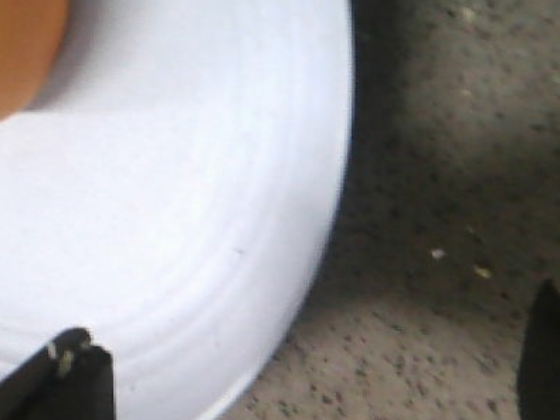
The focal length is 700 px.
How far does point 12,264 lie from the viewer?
0.22m

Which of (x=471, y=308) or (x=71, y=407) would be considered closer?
(x=71, y=407)

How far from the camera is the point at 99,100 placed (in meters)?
0.20

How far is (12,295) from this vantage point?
0.22 m

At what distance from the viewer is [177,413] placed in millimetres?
177

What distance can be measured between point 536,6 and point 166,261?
11.7cm

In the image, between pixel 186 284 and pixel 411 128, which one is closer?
pixel 411 128

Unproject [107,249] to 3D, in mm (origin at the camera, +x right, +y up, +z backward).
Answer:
(-51, -11, -206)

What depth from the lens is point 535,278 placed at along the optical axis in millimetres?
166

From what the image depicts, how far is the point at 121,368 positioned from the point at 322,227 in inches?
3.39

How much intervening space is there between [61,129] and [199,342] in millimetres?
74

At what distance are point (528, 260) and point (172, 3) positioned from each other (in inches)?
4.41

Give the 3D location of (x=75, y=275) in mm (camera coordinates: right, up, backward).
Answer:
(-61, -20, -212)

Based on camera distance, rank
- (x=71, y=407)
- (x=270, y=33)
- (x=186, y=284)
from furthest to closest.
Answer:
(x=186, y=284) > (x=270, y=33) > (x=71, y=407)

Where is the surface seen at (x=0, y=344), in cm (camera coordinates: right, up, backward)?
(-8.8, -4.2, -22.5)

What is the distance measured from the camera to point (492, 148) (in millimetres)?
165

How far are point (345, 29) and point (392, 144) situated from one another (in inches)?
1.63

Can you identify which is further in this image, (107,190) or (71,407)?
(107,190)

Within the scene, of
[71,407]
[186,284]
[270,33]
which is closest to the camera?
[71,407]

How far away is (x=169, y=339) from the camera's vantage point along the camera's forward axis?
0.20 metres

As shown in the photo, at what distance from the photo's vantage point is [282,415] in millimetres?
197

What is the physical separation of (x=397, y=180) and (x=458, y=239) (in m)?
0.02

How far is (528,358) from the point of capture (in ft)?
0.36
